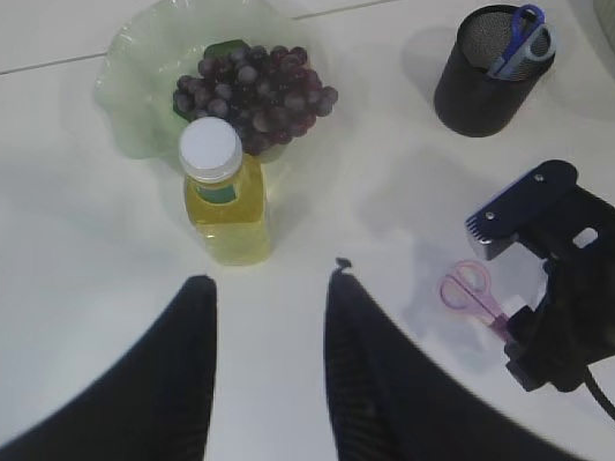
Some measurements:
Right now, the bottle near column 220, row 196 is 0.284 metres from the gripper tips.
Right now, the grape near column 255, row 97 is 0.433 metres from the gripper tips.
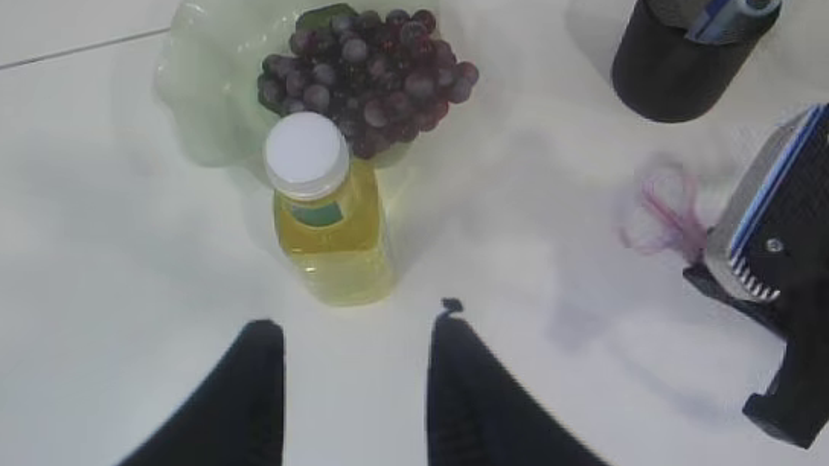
Right now, the yellow bottle near column 325, row 215 is 0.274 metres from the gripper tips.
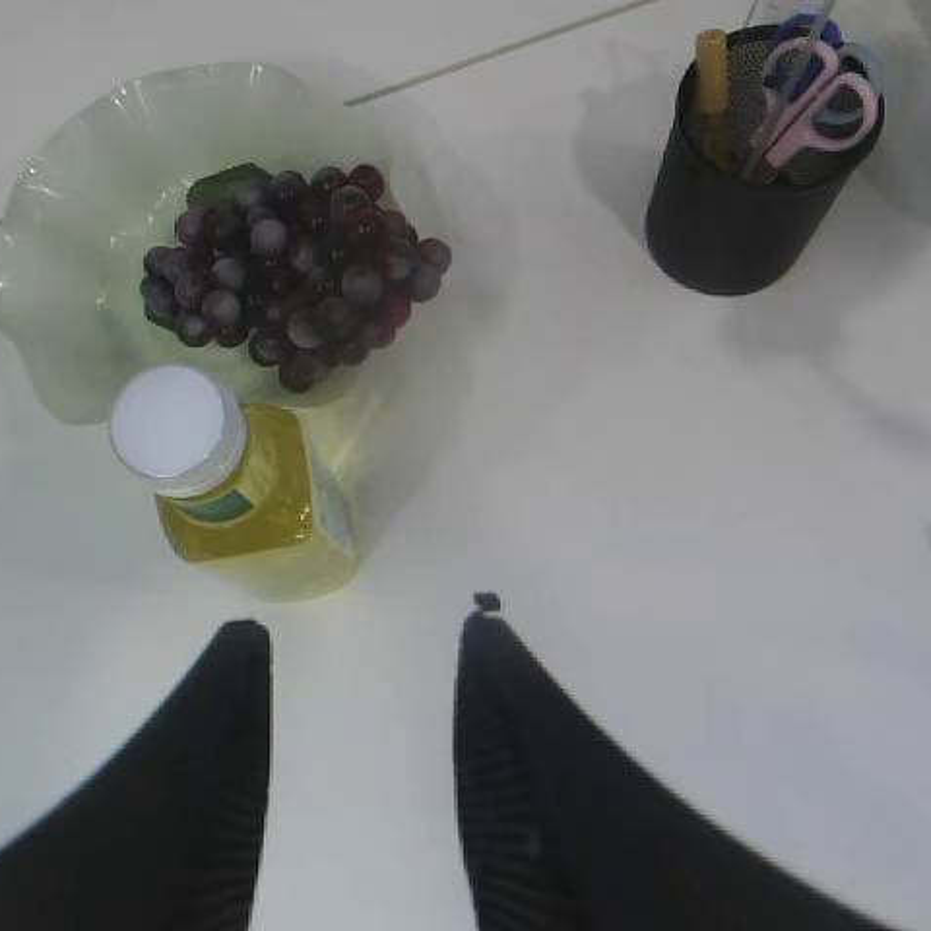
Right now, the bottle near column 229, row 478 is 0.201 metres from the gripper tips.
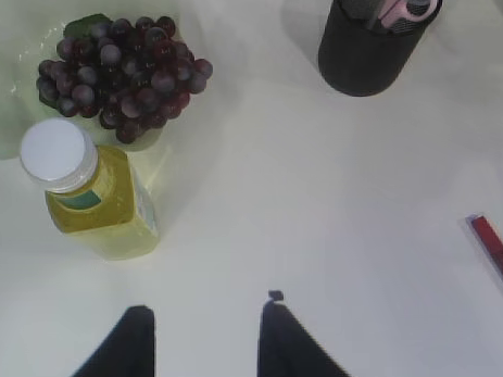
Right now, the bottle near column 92, row 191 is 0.226 metres from the gripper tips.
